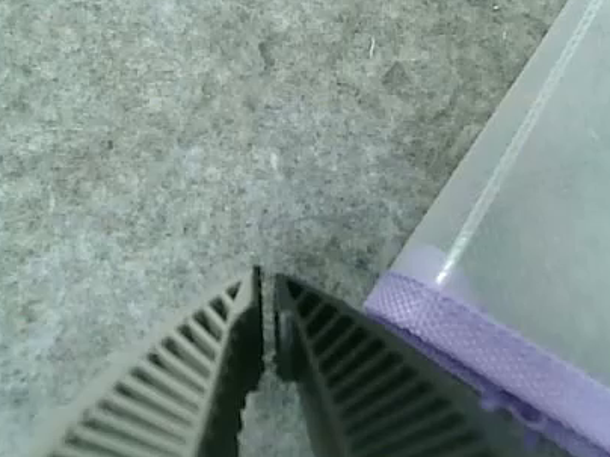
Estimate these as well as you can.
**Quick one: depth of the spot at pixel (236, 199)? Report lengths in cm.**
Maybe 16.1 cm.

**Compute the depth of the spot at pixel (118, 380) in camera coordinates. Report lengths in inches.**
Around 4.0 in.

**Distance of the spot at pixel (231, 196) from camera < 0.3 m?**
Yes

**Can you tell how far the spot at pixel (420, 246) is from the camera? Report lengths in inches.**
Its depth is about 6.3 in.

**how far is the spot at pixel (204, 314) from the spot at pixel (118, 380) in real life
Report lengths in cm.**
2.1 cm or so.

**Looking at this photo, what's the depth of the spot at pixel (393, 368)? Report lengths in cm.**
Estimated at 10.5 cm.

